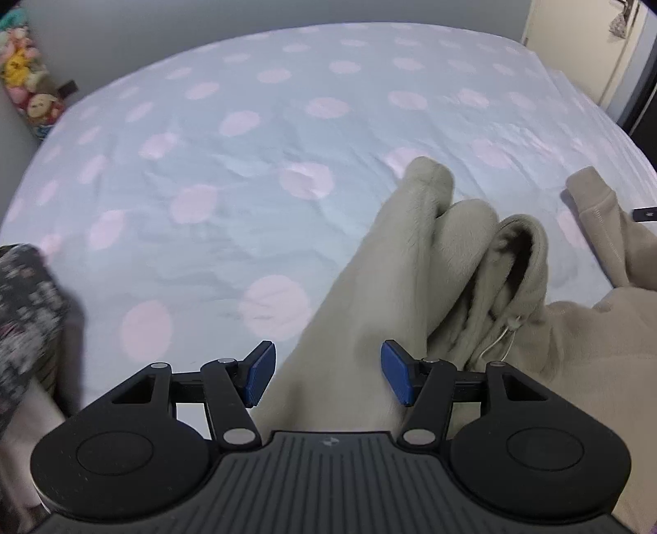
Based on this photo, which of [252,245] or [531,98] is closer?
[252,245]

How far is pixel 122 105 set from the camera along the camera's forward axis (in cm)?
48.5

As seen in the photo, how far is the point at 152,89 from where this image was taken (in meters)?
0.502

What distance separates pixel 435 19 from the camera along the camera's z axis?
2.516ft

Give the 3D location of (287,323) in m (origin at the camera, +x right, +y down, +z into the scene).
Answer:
(-0.034, 0.043, 0.245)

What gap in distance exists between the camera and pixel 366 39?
0.585 meters

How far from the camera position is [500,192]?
318mm

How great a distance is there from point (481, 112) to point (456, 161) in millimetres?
171

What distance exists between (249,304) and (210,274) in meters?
0.052

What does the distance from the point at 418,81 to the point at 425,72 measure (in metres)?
0.064

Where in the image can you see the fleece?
[369, 296]

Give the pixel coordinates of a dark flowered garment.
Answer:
[24,311]

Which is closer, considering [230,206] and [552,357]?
[552,357]

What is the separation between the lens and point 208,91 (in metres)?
0.457

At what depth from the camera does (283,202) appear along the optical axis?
1.011 feet

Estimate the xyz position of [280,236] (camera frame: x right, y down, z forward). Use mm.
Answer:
(-47, -33, 287)

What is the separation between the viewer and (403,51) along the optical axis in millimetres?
541

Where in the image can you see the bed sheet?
[230, 173]

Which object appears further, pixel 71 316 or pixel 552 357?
pixel 71 316

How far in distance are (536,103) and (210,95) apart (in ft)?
2.132
